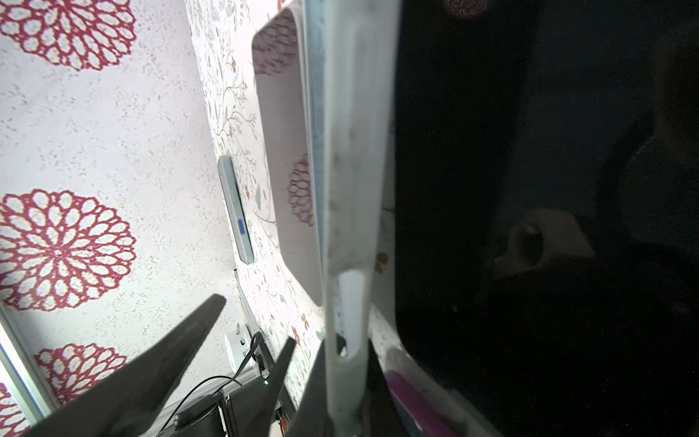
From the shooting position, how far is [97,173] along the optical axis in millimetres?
440

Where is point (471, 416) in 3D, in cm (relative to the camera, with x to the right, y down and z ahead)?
(4.1, 6.2, 8.0)

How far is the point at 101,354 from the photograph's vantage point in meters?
0.504

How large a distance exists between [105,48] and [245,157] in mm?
383

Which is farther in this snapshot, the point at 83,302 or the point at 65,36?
the point at 83,302

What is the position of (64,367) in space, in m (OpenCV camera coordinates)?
(-0.550, 0.280, 0.475)

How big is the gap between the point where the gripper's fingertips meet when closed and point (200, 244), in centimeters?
58.0

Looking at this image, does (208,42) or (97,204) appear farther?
(97,204)

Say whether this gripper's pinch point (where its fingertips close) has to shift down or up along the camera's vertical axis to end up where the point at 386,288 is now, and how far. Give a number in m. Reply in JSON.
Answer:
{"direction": "up", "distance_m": 0.021}

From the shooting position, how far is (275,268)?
25.8 cm

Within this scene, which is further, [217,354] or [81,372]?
[217,354]

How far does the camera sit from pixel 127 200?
472 millimetres

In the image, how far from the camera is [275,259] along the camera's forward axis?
0.250 meters

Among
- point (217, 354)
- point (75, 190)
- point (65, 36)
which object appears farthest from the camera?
point (217, 354)

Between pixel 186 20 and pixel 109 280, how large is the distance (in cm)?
49.4

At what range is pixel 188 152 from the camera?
51.1 centimetres

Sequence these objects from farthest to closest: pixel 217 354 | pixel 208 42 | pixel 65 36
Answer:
1. pixel 217 354
2. pixel 65 36
3. pixel 208 42

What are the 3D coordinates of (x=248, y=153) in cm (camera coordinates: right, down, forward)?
(-10.3, -5.9, 25.5)

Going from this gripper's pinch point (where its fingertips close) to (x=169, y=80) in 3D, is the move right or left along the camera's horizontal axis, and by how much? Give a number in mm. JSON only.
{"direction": "left", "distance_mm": 340}

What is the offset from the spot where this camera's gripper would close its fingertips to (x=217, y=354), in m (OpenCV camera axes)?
(-0.346, 0.298, 0.554)

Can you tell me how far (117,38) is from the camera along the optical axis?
415 millimetres

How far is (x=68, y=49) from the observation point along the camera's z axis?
38.8 centimetres

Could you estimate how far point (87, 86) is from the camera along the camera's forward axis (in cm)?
40.8

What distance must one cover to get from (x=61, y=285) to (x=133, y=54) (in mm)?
412

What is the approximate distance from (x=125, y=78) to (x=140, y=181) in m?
0.170

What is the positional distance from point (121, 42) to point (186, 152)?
0.615 feet

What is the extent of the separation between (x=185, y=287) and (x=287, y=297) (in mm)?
463
